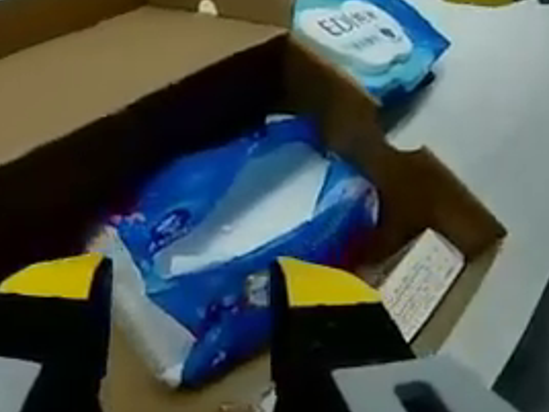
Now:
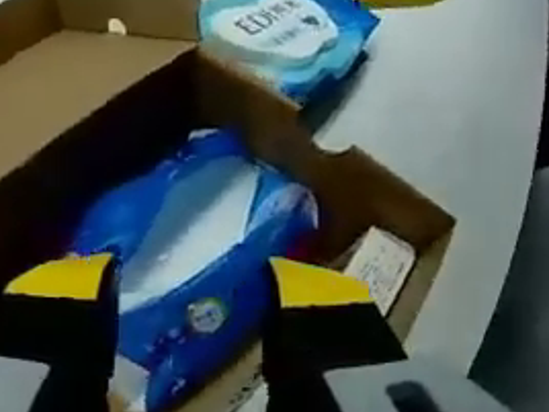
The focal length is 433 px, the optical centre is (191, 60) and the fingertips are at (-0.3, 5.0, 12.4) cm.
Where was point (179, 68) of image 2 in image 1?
[269, 50]
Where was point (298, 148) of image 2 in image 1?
[368, 145]
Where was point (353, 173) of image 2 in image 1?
[420, 172]
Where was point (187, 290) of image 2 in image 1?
[251, 259]
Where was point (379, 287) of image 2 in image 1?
[428, 287]
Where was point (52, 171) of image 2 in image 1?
[135, 127]
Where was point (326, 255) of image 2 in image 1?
[381, 251]
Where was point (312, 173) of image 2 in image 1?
[379, 169]
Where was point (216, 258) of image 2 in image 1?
[282, 233]
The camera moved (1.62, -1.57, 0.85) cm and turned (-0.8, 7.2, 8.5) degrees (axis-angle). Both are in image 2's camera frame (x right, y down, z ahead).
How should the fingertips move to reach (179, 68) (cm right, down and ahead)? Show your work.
Match in image 1: (269, 50)
Lens distortion: small
Corrected for the turn = (269, 50) rotated by (0.8, -7.2, -8.5) degrees = (211, 37)
Shift in x = 211 - 179 = 32 px
Pixels from centre = 211 - 191 = 20 px
Depth = (focal length * move right - pixels from centre * move ahead) / shift = (433 * 1.62 - 20 * 0.85) / 32 = (701.46 - 17) / 32 = 684.46 / 32 = 21.4 cm
Right of the camera = (x - centre x) * depth / focal length = (179 - 191) * 21.4 / 433 = -0.6 cm
Down from the camera = (y - centre y) * depth / focal length = (68 - 60) * 21.4 / 433 = 0.4 cm
From the fingertips = (right, down, depth) - fingertips = (-0.6, 0.4, 21.4) - (-0.3, 5.0, 12.4) = (-0.3, -4.6, 9.0) cm
Between the fingers? no
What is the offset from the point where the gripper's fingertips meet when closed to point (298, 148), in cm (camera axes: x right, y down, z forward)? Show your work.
Match in image 1: (368, 145)
Lens distortion: significant, but it mostly cancels in the depth
Corrected for the turn = (368, 145) rotated by (0.8, -7.2, -8.5) degrees = (317, 113)
Shift in y = 113 - 148 = -35 px
Pixels from centre = 113 - 60 = 53 px
Depth = (focal length * move down - pixels from centre * move ahead) / shift = (433 * (-1.57) - 53 * 0.85) / (-35) = (-679.81 - 45.05) / (-35) = -724.86 / (-35) = 20.7 cm
Right of the camera ~ 5.3 cm
Down from the camera ~ 4.4 cm
From the fingertips = (right, down, depth) - fingertips = (5.3, 4.4, 20.7) - (-0.3, 5.0, 12.4) = (5.6, -0.6, 8.3) cm
Between the fingers? no
